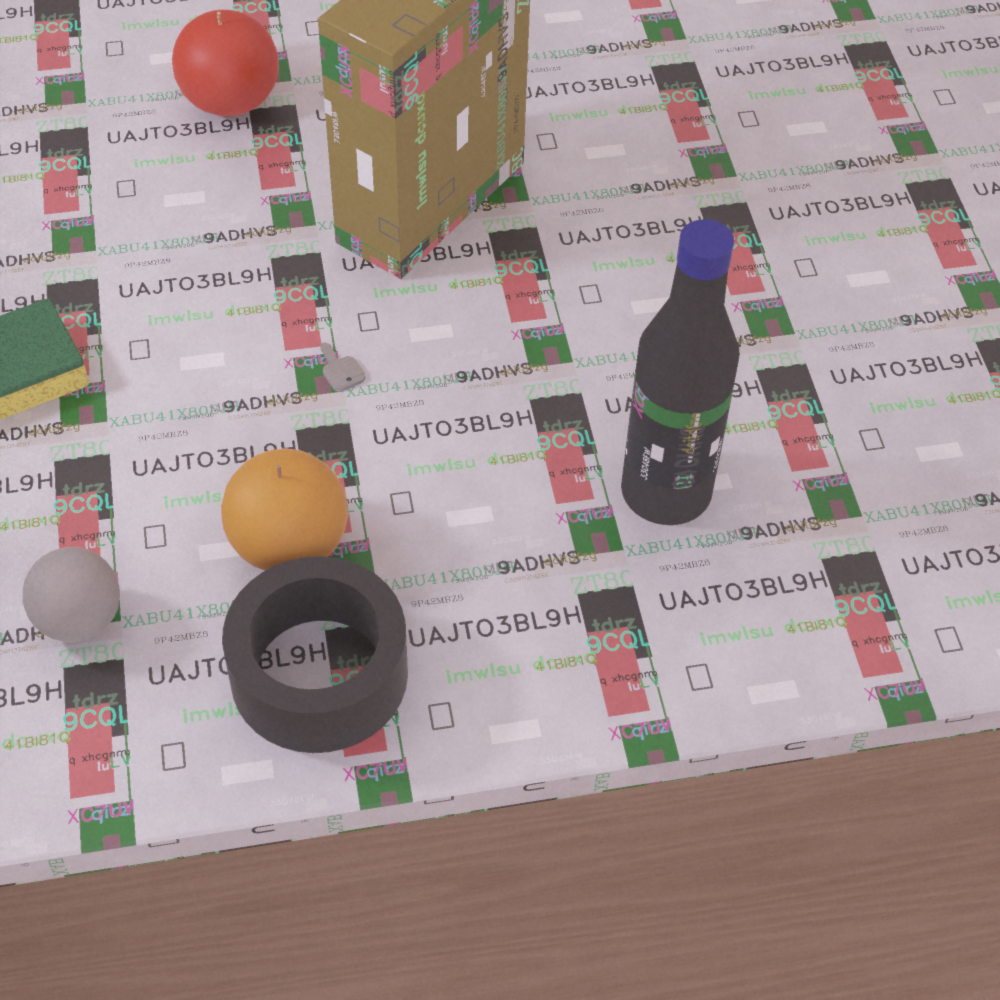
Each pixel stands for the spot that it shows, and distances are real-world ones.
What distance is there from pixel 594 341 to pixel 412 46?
244 millimetres

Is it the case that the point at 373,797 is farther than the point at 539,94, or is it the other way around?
the point at 539,94

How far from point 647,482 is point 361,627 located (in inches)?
7.90

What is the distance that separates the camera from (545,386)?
1.209 meters

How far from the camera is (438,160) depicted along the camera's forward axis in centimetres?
121.9

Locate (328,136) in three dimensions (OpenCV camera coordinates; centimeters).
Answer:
(-11.6, -24.6, 119.9)

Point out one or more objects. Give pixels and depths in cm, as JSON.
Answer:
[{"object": "box", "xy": [419, 117], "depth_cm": 116.7}, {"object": "bottle", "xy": [683, 385], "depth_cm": 103.0}]

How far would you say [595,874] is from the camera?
191.3cm

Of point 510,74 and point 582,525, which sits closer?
point 582,525

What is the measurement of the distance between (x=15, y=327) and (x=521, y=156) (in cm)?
39.3

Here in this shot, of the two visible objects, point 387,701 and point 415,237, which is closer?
point 387,701

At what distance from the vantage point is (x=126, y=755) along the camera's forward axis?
1039 millimetres

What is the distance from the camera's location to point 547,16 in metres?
1.437

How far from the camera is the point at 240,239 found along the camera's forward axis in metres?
1.284

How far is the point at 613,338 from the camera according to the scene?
4.053ft

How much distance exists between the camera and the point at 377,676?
101.8cm

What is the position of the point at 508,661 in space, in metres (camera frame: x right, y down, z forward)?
(0.005, 0.098, 1.081)

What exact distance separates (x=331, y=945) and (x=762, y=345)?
0.923 meters
